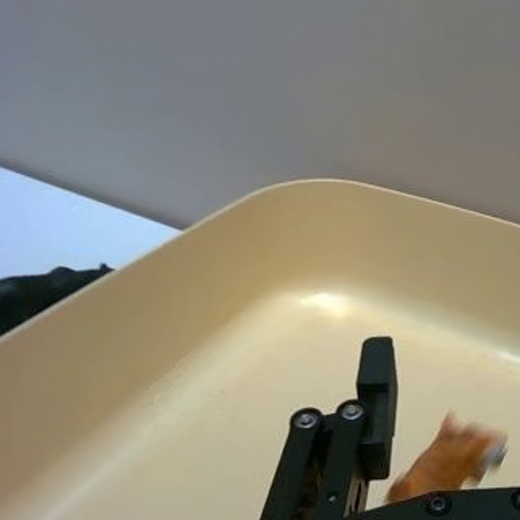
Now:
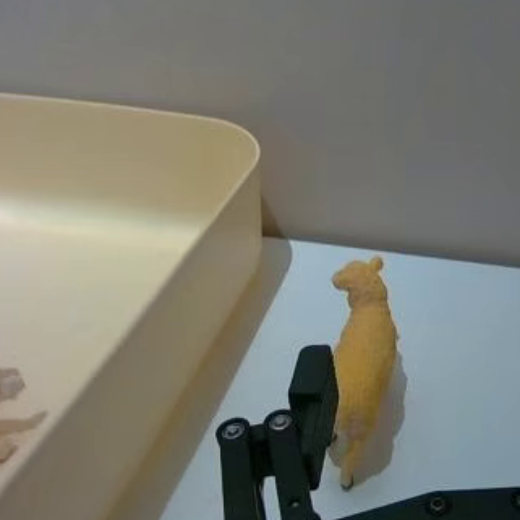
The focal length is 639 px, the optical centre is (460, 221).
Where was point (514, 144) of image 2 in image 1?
out of view
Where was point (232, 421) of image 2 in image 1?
on the gripper
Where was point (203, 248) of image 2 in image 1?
out of view
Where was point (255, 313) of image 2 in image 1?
out of view
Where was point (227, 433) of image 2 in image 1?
on the gripper
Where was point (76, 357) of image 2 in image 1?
out of view
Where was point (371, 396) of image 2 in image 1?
out of view
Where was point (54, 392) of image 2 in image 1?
out of view
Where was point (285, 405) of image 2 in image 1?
on the gripper
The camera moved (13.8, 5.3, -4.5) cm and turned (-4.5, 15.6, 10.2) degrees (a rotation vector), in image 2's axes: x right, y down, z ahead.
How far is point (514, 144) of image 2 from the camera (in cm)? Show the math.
Same point in image 1: out of view, so can't triangulate
Depth by eye ~ 40.0 cm
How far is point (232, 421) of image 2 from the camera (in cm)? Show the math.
Same point in image 1: it moves with the camera, so can't triangulate
Depth by eye ~ 15.0 cm
